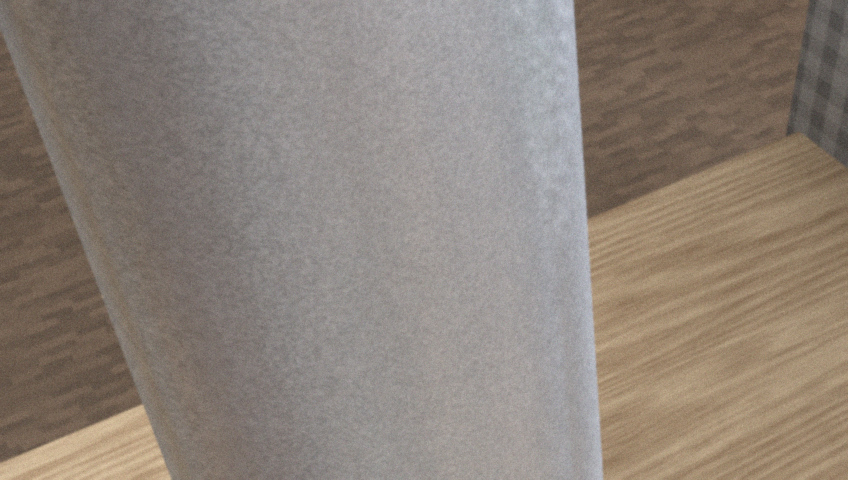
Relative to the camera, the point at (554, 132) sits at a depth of 0.22 metres.
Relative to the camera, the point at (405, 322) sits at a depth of 0.22 metres.
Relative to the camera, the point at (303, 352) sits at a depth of 0.22 metres.
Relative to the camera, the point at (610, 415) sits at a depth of 0.86 metres.
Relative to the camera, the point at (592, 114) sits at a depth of 2.51 metres.
